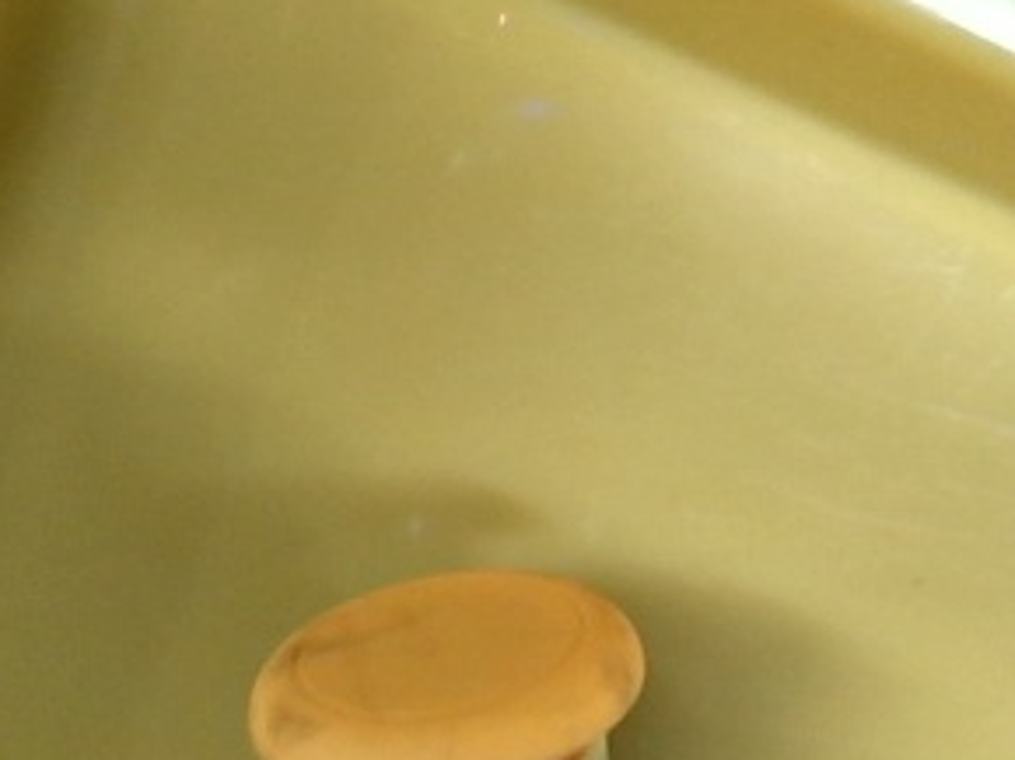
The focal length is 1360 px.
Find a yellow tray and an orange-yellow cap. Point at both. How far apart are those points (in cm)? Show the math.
Yellow tray: pixel (232, 117), depth ≈ 15.5 cm
Orange-yellow cap: pixel (449, 695), depth ≈ 13.0 cm
Offset in the image plane ≈ 6.6 cm
Depth offset = 15.5 - 13.0 = 2.5 cm
Straight-line distance = √(offset in the image plane² + depth offset²) = √(6.6² + 2.5²) = 7.1 cm
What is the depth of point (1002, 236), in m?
0.157
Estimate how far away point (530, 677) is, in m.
0.131
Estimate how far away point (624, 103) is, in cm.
15.4
